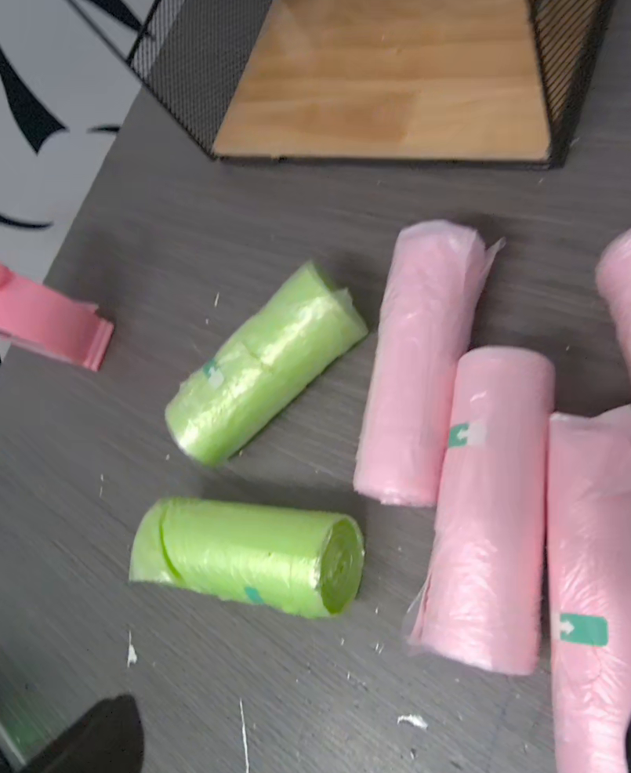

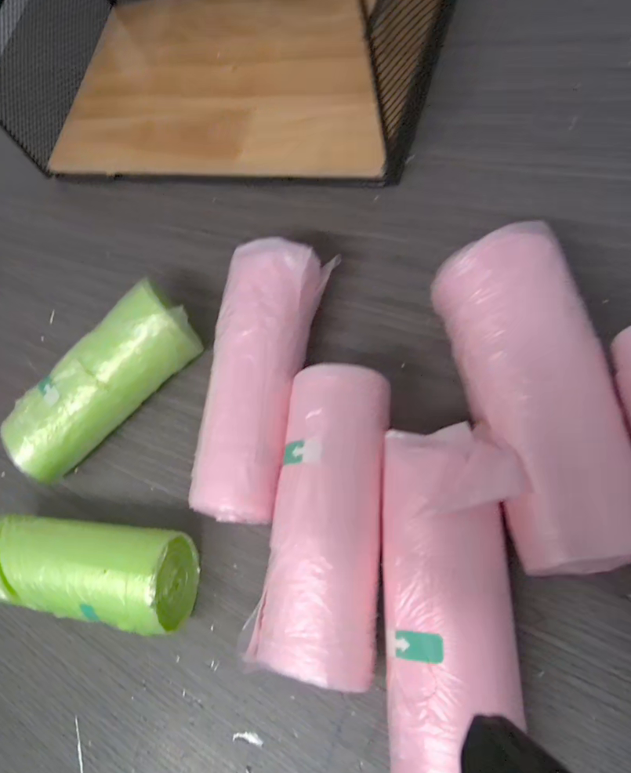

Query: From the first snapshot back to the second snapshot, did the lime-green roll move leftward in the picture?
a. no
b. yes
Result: b
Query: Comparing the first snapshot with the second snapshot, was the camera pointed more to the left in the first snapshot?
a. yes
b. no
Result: a
